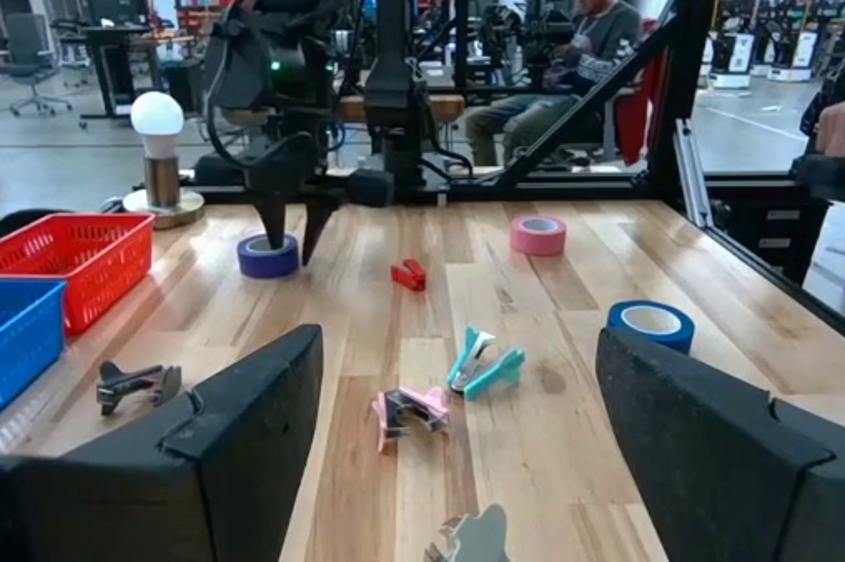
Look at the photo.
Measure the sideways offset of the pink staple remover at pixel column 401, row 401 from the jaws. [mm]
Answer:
19 mm left
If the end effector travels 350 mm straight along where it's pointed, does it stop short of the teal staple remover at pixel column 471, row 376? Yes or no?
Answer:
no
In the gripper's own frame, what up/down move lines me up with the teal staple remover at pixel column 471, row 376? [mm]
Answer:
149 mm down
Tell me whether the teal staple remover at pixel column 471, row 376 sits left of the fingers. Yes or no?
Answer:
no
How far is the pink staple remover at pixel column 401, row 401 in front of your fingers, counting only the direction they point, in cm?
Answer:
20.3 cm
